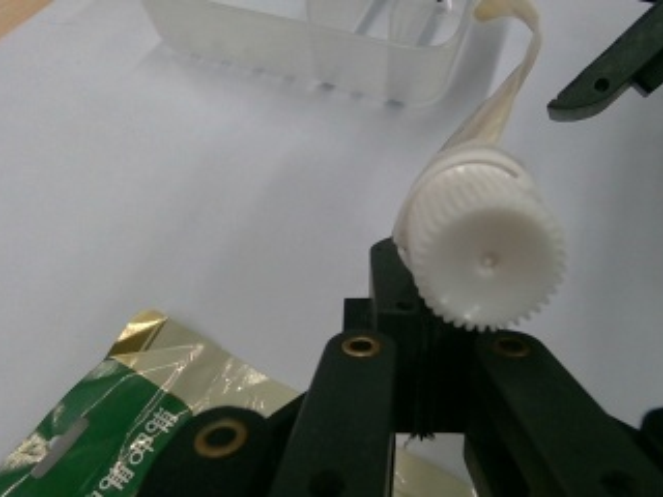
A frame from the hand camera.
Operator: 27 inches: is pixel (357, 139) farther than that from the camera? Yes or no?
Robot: no
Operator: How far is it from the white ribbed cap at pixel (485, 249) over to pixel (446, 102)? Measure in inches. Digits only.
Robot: 10
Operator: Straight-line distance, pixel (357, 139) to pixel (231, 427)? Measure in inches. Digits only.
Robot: 10
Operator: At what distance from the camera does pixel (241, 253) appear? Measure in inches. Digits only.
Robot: 10
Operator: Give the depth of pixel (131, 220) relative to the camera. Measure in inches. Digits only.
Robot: 10
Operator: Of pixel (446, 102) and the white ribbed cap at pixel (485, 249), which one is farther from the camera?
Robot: pixel (446, 102)
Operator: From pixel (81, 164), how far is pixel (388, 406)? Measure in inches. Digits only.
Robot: 11
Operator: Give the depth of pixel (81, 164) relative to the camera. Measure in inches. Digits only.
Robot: 11
